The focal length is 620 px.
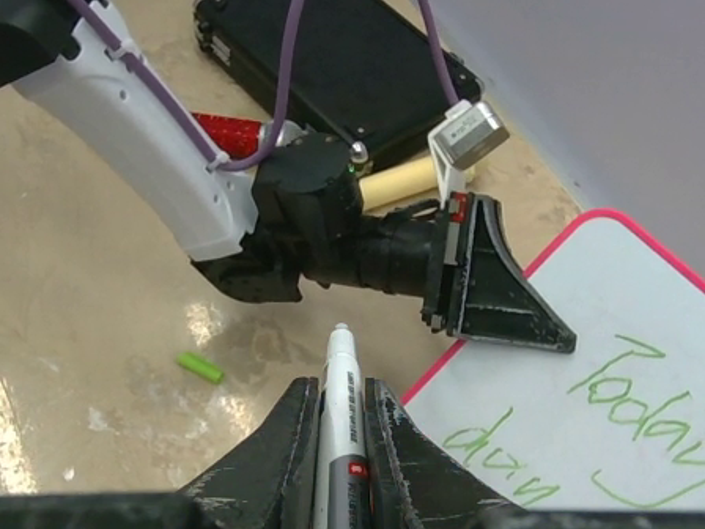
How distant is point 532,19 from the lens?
29.77 inches

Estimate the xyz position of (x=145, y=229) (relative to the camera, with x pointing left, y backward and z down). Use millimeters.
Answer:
(206, -619, -35)

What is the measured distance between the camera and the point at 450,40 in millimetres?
870

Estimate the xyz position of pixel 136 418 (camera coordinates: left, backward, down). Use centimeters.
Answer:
(18.2, -51.0, 12.9)

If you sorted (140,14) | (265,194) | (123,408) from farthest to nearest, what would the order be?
(140,14)
(123,408)
(265,194)

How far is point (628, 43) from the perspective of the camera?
651 mm

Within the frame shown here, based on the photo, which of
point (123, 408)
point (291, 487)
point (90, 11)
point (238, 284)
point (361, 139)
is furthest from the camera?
point (361, 139)

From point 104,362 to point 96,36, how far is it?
0.290 meters

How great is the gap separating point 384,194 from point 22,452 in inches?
16.23

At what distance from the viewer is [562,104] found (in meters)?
0.754

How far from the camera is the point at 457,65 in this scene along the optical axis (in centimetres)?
73.7

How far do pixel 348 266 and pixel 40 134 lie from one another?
418mm

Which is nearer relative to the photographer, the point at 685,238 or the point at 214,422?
the point at 214,422

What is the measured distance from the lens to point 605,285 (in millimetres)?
411

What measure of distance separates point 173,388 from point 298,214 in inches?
8.42

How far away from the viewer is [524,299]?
410mm

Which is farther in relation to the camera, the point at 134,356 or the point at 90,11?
the point at 134,356

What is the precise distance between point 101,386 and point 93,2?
311 mm

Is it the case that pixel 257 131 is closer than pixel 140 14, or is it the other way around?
pixel 257 131

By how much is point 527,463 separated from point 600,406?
0.210 feet

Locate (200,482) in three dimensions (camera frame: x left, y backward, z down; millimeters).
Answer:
(21, -83, 30)

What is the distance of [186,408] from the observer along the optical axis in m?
0.521

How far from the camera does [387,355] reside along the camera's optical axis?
1.901ft
